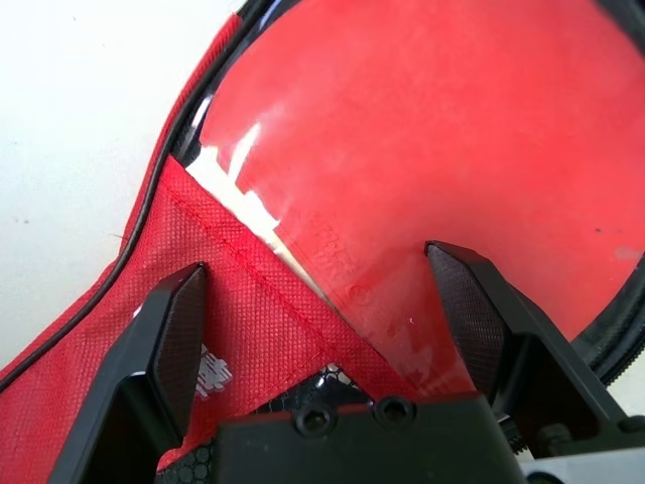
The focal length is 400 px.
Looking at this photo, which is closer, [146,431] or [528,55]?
[146,431]

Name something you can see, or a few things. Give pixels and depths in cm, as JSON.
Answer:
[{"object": "ping-pong paddle", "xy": [433, 130], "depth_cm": 12.9}]

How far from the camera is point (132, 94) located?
13.3 cm

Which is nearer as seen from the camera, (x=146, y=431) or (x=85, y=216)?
(x=146, y=431)

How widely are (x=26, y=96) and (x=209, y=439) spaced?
0.420 ft

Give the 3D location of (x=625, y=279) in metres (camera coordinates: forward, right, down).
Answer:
(0.127, 0.100, 0.012)

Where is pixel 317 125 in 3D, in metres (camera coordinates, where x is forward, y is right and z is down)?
(0.128, 0.000, -0.038)

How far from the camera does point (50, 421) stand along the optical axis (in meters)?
0.12

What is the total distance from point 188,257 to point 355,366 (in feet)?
0.20

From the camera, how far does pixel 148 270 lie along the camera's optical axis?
0.12 metres

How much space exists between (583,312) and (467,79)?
83 millimetres

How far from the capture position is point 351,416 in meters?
0.06

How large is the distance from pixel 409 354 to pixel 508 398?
36 millimetres

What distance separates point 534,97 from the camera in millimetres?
129

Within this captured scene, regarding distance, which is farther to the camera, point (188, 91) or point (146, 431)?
point (188, 91)

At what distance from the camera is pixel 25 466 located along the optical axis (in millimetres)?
119

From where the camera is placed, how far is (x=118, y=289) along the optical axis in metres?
0.12

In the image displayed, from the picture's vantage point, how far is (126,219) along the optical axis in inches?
5.09
